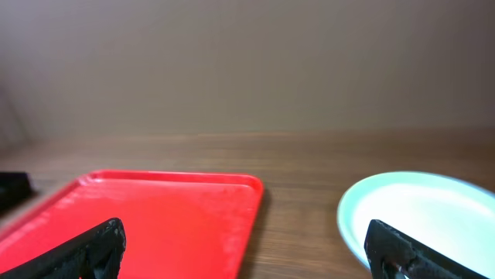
Q: The gripper must shift which way to line up with the plate at column 437, row 208, left or right?
A: Right
Q: Operator question: is the red tray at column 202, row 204 to the gripper's left in this view? Write 1 for yes and 0 for no.
A: 1
Q: How far should I advance the hand so its fingertips are level with the red tray?
A: 25.4 cm
Q: how much further forward from the fingertips to the plate at column 437, row 208
A: 18.4 cm
